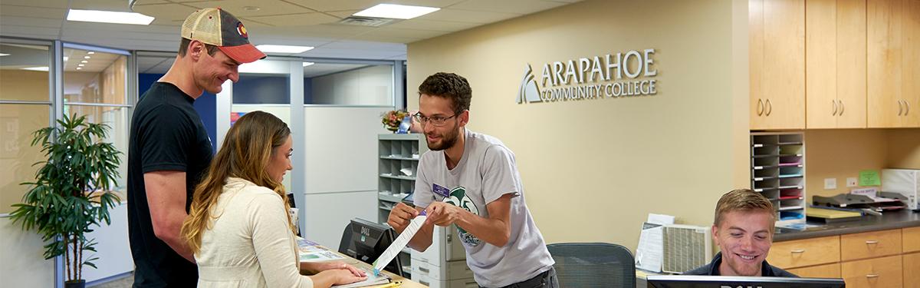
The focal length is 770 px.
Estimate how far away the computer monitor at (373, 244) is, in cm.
300.4
